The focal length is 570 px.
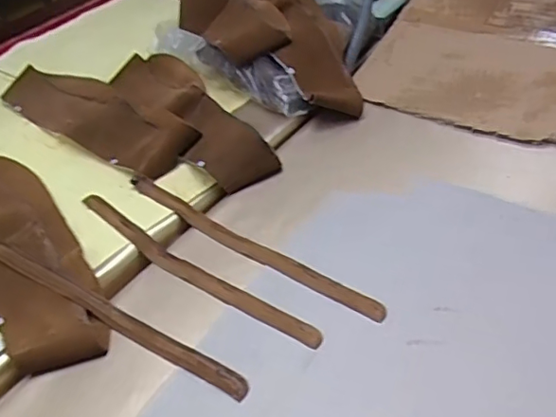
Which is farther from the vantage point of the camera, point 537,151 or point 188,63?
point 188,63

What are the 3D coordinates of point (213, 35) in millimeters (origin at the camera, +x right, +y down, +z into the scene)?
(-84, -226, 752)

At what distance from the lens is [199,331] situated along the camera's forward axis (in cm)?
49.5

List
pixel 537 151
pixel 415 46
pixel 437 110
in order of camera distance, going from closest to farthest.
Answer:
pixel 537 151
pixel 437 110
pixel 415 46

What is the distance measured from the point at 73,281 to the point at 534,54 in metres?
0.597

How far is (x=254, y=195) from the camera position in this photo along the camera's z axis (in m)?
0.616

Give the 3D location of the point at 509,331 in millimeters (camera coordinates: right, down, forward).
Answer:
(191, 101, 463)

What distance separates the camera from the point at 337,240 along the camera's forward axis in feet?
1.802

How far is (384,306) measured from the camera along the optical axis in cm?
48.6

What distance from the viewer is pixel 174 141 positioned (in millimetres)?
644

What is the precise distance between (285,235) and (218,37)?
30.8 centimetres

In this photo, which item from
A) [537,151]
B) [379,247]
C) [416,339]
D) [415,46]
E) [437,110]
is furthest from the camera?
[415,46]

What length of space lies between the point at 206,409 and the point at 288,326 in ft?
0.309

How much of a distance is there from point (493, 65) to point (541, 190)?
0.210 metres

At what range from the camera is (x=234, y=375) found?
1.500 feet

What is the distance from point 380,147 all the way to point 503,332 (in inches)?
10.38

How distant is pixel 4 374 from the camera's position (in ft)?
1.568

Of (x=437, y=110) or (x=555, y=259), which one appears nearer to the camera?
(x=555, y=259)

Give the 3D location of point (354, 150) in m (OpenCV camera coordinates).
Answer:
(0.088, -0.067, 0.652)

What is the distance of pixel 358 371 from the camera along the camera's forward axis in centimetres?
44.7

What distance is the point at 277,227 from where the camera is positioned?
0.578 metres

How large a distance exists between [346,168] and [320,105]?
0.310ft

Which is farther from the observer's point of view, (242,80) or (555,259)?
(242,80)
